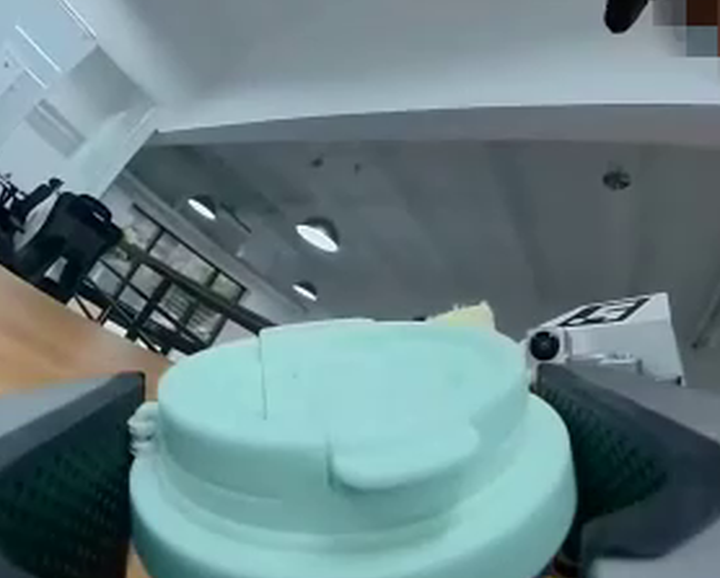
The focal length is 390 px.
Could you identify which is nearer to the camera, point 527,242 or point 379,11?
point 379,11

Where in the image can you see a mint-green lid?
(353, 449)

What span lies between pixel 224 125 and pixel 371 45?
4.448 feet

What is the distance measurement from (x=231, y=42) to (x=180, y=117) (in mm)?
1221

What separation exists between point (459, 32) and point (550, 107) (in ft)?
3.090

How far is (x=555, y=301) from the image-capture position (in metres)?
6.190

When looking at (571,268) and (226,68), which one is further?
(571,268)

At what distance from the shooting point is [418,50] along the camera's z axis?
1.992 meters

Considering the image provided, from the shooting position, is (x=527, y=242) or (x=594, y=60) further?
(x=527, y=242)

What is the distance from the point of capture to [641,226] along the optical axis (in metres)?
3.774

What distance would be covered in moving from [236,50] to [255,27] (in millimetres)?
490

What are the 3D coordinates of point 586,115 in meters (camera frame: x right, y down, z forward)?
(0.900, -0.636, 1.296)

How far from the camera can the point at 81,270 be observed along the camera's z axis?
90.46 inches

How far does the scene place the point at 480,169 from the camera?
4.147 meters

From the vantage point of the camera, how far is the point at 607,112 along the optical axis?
1.242 m

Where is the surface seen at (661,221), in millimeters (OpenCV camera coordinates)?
(3215, -549, 3550)

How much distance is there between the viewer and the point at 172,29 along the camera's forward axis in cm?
335.2

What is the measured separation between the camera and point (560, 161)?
3493 millimetres
